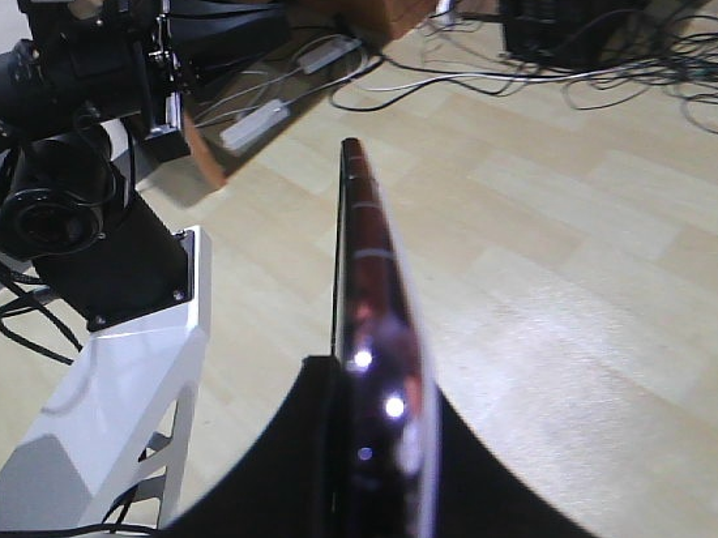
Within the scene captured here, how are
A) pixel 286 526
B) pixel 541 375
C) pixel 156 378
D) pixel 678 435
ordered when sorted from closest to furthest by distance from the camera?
pixel 286 526
pixel 156 378
pixel 678 435
pixel 541 375

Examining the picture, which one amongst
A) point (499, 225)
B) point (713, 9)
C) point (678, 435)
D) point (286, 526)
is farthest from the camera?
point (713, 9)

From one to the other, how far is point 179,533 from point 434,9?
7.262 feet

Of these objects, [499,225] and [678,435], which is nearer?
[678,435]

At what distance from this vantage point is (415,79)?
74.50 inches

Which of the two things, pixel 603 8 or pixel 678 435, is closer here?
pixel 678 435

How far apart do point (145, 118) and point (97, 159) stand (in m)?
0.054

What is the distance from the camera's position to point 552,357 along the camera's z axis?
1246 mm

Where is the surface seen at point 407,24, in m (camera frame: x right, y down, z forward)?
(0.160, -0.789, 2.060)

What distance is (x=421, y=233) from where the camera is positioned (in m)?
1.519

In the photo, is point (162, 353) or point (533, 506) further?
point (162, 353)

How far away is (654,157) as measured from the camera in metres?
1.475

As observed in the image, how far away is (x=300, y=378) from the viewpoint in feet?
0.346

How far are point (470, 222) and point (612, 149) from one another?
38.4 centimetres

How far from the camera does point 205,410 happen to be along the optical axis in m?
1.373

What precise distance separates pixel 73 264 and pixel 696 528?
99.6 cm

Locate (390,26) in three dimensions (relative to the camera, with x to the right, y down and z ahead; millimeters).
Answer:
(104, -768, 2027)

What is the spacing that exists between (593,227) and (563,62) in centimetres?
57.3

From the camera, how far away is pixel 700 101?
5.062 ft

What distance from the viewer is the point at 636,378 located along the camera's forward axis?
3.869ft

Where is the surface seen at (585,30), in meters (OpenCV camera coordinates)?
(0.572, -0.601, 1.615)

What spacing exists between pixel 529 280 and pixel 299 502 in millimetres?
1341

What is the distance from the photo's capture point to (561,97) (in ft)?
5.507
